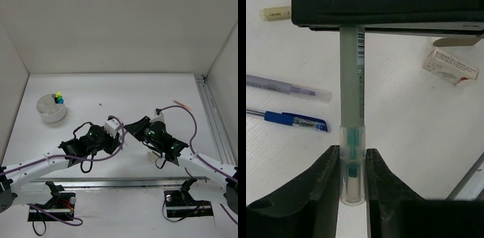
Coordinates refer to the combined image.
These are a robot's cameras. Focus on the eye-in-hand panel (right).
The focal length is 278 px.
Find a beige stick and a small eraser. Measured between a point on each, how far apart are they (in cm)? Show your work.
Beige stick: pixel (275, 13), depth ≈ 29.7 cm
Small eraser: pixel (451, 65), depth ≈ 29.3 cm
Gap across the image ≈ 19.6 cm
Depth gap = 29.7 − 29.3 = 0.4 cm
Straight-line distance = √(gap across the image² + depth gap²) = √(19.6² + 0.4²) = 19.6 cm
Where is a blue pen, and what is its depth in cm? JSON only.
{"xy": [256, 112], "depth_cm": 28.2}
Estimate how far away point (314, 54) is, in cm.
30.4
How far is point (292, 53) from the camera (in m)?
0.301
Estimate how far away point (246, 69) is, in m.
0.291
